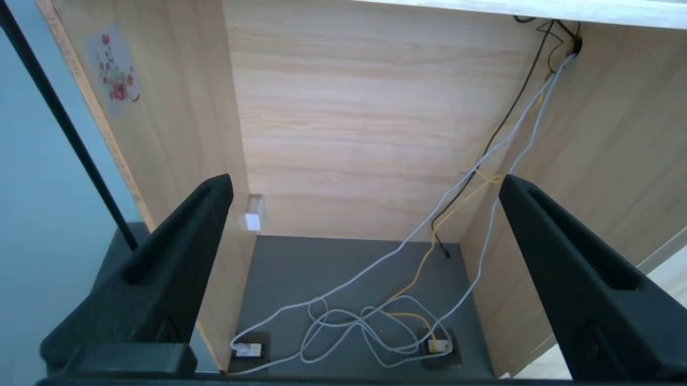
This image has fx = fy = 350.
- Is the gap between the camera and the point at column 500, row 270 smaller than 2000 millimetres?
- Yes.
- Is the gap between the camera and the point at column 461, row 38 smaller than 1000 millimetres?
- Yes.
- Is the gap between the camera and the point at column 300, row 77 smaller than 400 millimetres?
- No.
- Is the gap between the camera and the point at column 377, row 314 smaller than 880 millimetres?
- No.
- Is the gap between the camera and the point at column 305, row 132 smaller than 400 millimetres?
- No.
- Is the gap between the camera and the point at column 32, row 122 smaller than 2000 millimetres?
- Yes.
